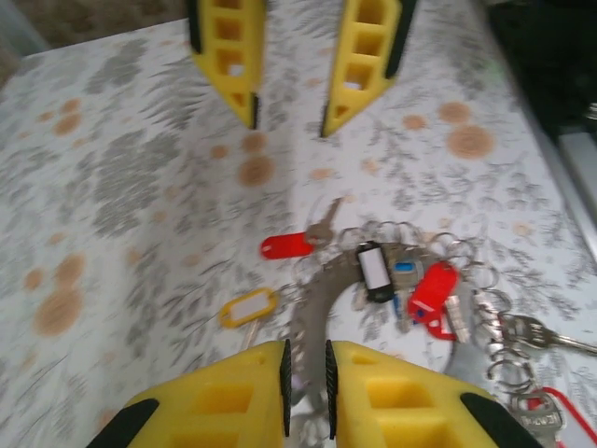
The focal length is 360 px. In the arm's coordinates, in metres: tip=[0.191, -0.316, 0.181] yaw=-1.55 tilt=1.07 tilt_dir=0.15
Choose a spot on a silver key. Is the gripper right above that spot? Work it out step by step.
Silver key: pixel (527, 330)
Spot straight below the gripper: (369, 425)
Error right in the image ≈ 0.107 m
Error up in the image ≈ 0.051 m
Image right, in the arm's axes = (cos(yaw), sin(yaw)) = (cos(-1.55), sin(-1.55)) = (0.021, -1.000)
Image up, in the arm's axes = (-sin(yaw), cos(yaw)) = (1.000, 0.021)
Move = error right · image right + error up · image up = 0.107 · (0.021, -1.000) + 0.051 · (1.000, 0.021) = (0.053, -0.106) m
Target = tip + move = (0.191, -0.316) + (0.053, -0.106) = (0.244, -0.422) m
Distance to move = √(0.053² + (-0.106)²) = 0.119 m
Lined up (within 0.02 m)? 0.119 ≥ 0.02, so no
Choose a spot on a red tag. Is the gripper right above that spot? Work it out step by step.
Red tag: pixel (281, 246)
Spot straight below the gripper: (369, 425)
Error right in the image ≈ -0.060 m
Error up in the image ≈ 0.135 m
Image right, in the arm's axes = (cos(yaw), sin(yaw)) = (cos(-1.55), sin(-1.55)) = (0.021, -1.000)
Image up, in the arm's axes = (-sin(yaw), cos(yaw)) = (1.000, 0.021)
Move = error right · image right + error up · image up = -0.060 · (0.021, -1.000) + 0.135 · (1.000, 0.021) = (0.134, 0.063) m
Target = tip + move = (0.191, -0.316) + (0.134, 0.063) = (0.325, -0.253) m
Distance to move = √(0.134² + 0.063²) = 0.148 m
Lined up (within 0.02 m)? 0.148 ≥ 0.02, so no
